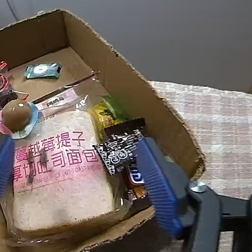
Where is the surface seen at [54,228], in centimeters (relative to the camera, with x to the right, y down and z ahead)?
(-4.7, 7.7, 15.3)

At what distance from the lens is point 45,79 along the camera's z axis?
269 mm

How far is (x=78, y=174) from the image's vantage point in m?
0.168

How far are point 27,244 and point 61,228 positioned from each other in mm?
34

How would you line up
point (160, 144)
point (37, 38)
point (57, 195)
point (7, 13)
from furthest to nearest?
point (7, 13), point (37, 38), point (160, 144), point (57, 195)

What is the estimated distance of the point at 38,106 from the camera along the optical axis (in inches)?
9.69

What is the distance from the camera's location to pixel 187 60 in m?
0.694

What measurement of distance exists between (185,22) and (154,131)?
1.606 feet

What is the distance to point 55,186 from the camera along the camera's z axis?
0.165 metres

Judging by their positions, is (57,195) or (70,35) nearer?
(57,195)

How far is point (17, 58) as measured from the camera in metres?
0.279

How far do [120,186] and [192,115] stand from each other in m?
0.125

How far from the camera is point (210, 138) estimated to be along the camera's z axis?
0.239m

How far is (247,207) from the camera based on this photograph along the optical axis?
8.2cm

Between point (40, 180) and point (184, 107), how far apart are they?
0.171 m

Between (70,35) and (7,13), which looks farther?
(7,13)

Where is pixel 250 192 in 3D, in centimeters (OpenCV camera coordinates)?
(12.8, 7.1, 20.5)
